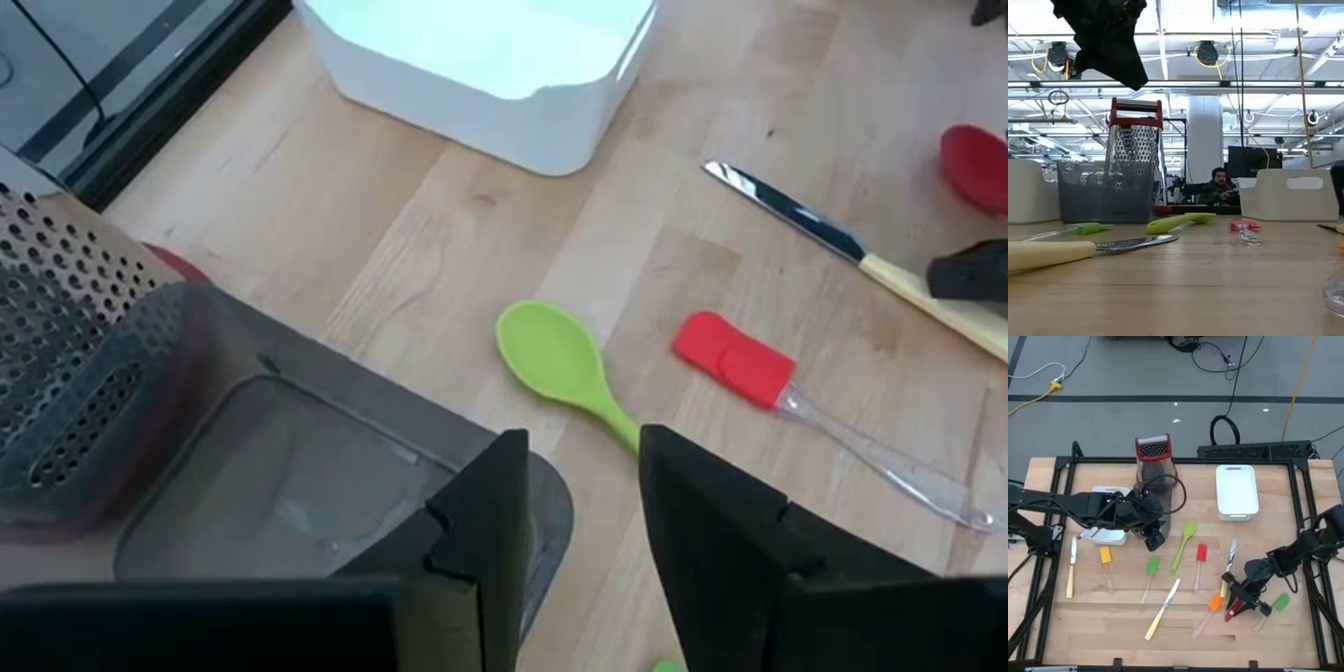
How big is the gap between the gripper tips and the box grater at [34, 337], in centimeters? Round it. Number only.
=> 23
